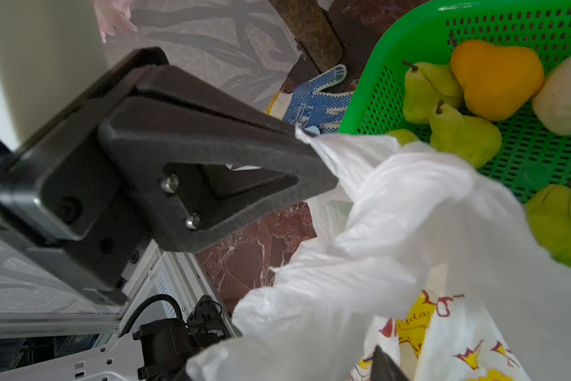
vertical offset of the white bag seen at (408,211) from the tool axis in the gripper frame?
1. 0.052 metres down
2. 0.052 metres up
2.
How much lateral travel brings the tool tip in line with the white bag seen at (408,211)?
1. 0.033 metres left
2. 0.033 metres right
2.
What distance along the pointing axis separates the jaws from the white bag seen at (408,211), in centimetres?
0.7 centimetres.
